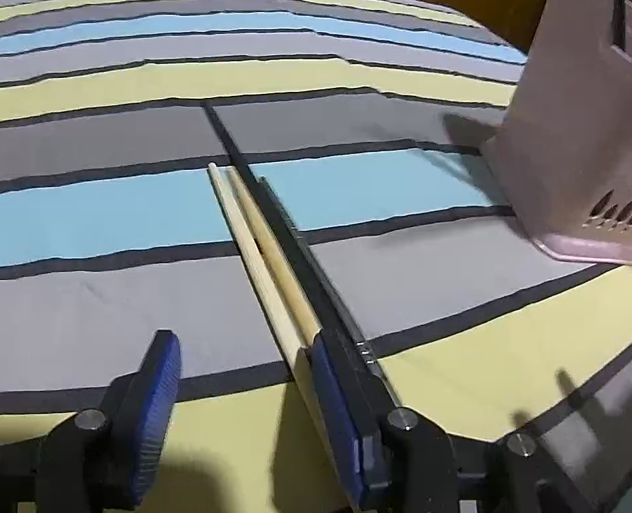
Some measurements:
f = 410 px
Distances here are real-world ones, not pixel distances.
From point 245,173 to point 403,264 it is 8 cm.
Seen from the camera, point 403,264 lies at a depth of 17 cm.
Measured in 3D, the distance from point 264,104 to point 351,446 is 19 cm.
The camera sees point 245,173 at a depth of 18 cm.
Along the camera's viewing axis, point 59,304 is 12 cm out.
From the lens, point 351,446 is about 8 cm away.
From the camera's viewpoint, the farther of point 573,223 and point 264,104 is point 264,104.
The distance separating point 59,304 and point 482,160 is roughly 24 cm.
